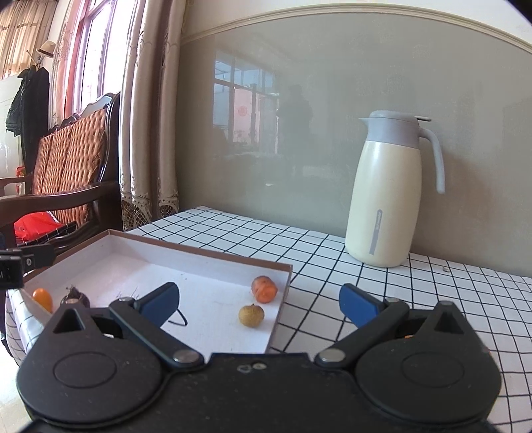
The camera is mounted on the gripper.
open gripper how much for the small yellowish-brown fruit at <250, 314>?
2.9 centimeters

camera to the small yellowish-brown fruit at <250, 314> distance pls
26.5 centimeters

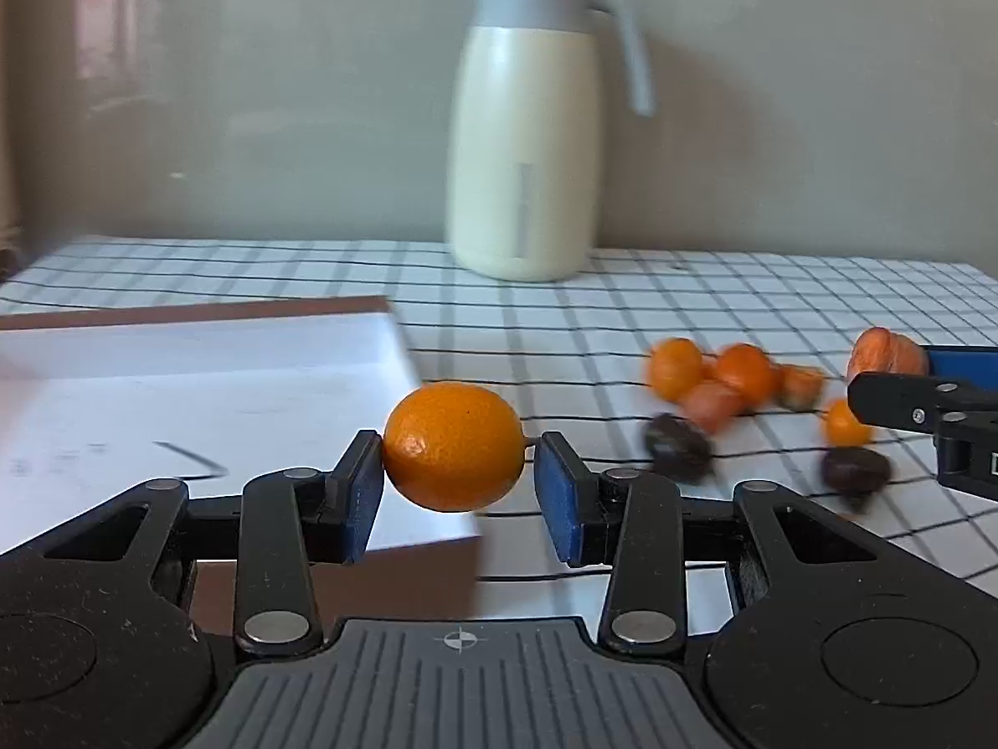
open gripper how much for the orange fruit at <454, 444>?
3.3 centimeters

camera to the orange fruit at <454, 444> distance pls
13.8 centimeters

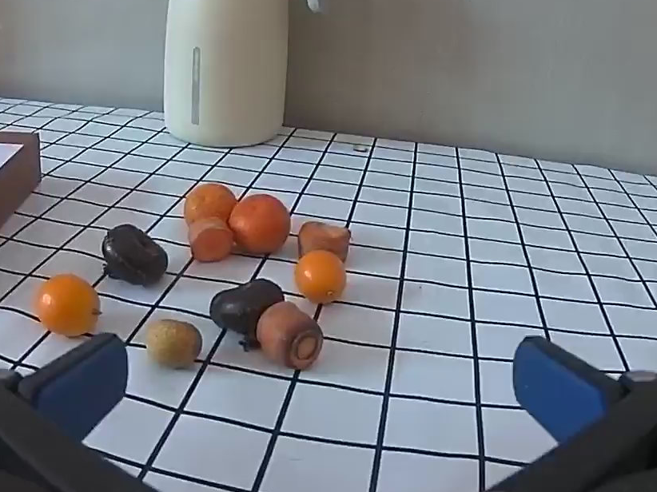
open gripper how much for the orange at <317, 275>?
3.1 centimeters

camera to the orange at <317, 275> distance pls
35.6 centimeters

